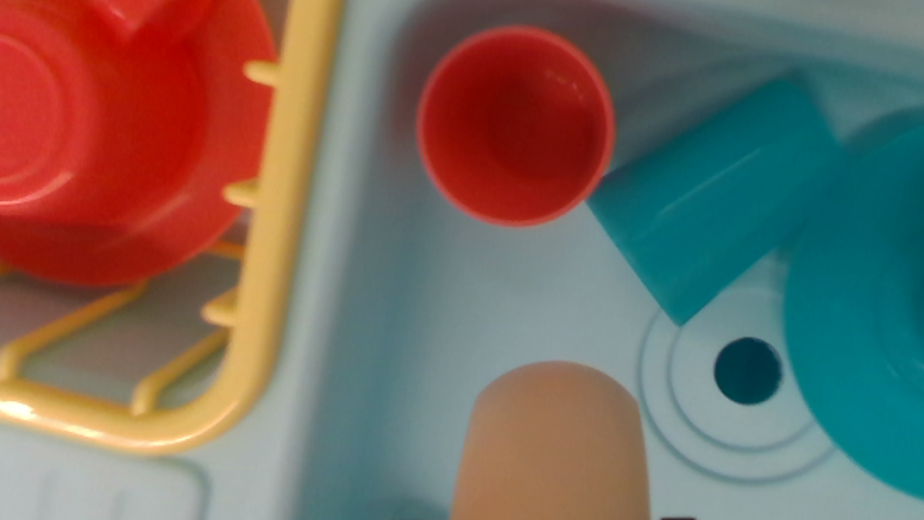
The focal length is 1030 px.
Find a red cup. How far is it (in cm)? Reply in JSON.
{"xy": [517, 126], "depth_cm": 26.8}
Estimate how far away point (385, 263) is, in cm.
24.6
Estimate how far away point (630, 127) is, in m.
0.266
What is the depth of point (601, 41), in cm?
26.4
